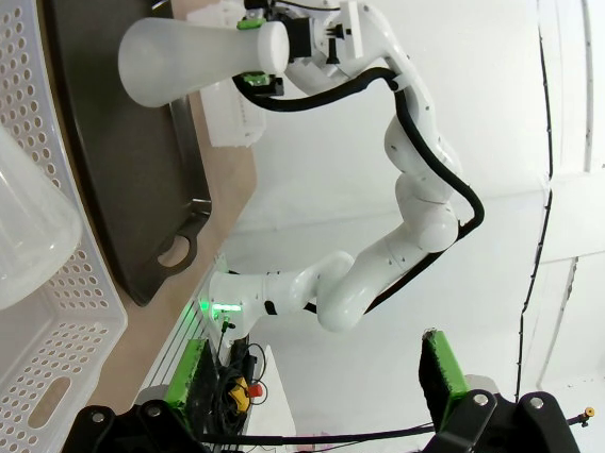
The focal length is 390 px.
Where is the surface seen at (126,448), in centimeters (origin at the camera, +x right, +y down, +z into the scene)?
(-4.9, 6.1, 8.6)

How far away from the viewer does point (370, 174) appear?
1.689 m

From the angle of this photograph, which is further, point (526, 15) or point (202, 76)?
point (526, 15)

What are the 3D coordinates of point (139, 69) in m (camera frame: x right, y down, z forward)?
(-0.174, -0.167, 0.363)

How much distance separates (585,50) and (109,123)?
72.85 inches

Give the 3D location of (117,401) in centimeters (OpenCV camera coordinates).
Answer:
(-20.2, 19.1, 35.9)

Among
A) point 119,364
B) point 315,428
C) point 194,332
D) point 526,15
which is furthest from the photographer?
point 315,428

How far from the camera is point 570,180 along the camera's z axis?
5.048ft

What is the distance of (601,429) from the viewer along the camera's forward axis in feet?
5.813

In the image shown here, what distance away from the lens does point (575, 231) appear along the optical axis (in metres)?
1.644

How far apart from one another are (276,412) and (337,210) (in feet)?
3.051

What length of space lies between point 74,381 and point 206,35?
1.097ft

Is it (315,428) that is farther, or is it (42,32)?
(315,428)

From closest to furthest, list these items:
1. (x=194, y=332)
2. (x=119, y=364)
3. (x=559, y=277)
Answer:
(x=119, y=364), (x=194, y=332), (x=559, y=277)

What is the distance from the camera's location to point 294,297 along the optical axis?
0.994m

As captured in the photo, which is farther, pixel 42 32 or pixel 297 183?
pixel 297 183

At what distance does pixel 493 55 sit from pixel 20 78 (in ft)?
5.418

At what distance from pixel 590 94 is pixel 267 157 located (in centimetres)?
154.9

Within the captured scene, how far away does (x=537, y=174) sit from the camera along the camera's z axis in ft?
5.120

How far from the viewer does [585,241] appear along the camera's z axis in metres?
1.661

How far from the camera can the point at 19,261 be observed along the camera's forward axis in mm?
187

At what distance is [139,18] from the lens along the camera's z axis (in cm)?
46.2

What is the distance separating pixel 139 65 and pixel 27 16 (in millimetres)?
176
